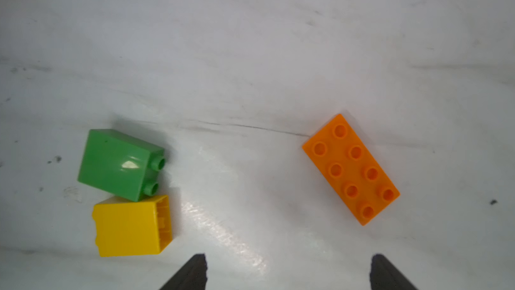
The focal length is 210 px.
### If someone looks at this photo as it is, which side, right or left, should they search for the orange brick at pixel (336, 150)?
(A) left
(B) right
B

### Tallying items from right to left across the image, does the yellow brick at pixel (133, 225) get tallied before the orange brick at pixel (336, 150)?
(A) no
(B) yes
A

